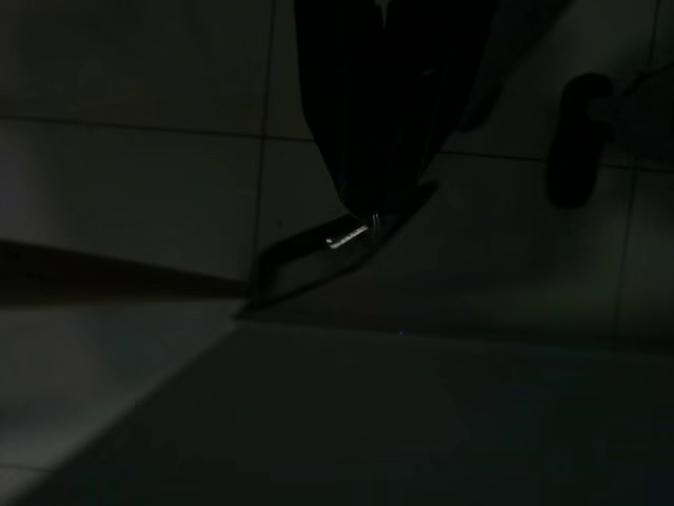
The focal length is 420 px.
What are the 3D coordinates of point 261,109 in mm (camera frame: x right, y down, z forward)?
(-125, -237, 657)

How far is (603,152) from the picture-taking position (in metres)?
0.62

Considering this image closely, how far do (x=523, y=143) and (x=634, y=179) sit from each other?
0.580ft

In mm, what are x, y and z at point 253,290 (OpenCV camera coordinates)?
(-142, 52, 674)

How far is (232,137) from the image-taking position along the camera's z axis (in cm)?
66.6

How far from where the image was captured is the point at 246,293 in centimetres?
66.3

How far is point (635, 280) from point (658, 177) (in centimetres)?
16.0

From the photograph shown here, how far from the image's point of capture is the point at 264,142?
0.66 metres

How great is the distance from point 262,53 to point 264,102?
0.256 feet

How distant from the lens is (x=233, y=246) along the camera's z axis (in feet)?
2.18

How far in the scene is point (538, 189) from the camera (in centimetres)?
63.6

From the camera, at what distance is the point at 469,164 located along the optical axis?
2.087ft

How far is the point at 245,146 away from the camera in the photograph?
2.179 feet
